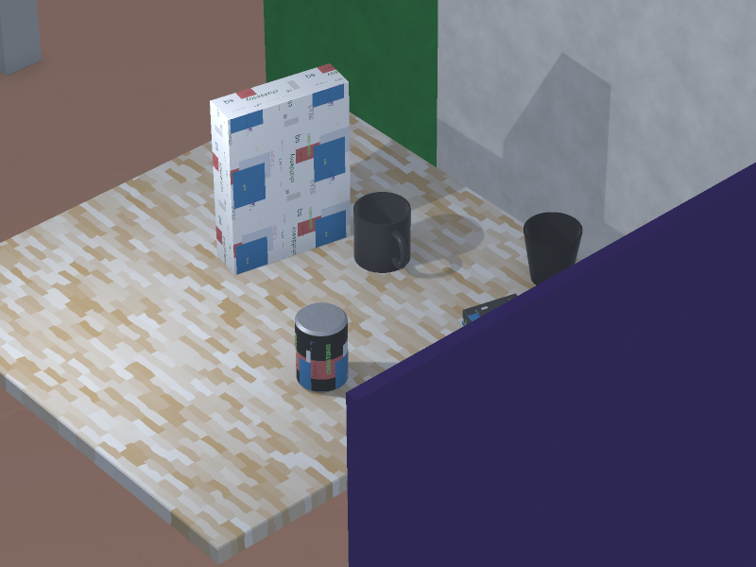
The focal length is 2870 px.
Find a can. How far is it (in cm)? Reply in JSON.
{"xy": [321, 347], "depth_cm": 399.5}
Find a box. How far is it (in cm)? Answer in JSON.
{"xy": [281, 168], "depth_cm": 419.8}
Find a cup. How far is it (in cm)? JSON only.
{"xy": [551, 244], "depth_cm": 426.4}
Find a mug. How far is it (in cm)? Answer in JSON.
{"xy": [382, 231], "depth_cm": 422.4}
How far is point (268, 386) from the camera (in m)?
4.06
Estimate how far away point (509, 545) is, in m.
3.71
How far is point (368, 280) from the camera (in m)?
4.26
